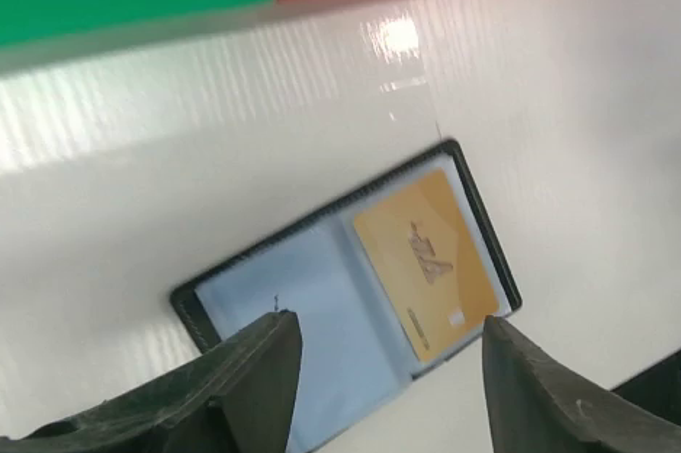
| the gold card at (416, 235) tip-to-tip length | 3.3 inches. |
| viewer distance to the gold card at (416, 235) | 11.0 inches. |
